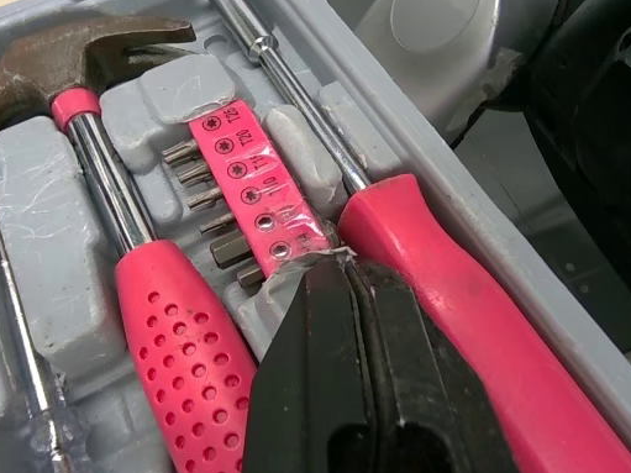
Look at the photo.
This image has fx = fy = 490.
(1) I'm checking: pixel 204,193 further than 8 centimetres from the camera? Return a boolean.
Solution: true
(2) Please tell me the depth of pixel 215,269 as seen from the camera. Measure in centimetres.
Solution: ~11.1 centimetres
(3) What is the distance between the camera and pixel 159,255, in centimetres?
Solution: ~10.2 centimetres
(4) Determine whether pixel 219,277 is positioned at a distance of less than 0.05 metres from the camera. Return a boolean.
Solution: false
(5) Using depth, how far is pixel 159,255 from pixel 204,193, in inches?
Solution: ~0.8 inches
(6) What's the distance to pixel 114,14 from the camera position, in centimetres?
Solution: ~13.6 centimetres
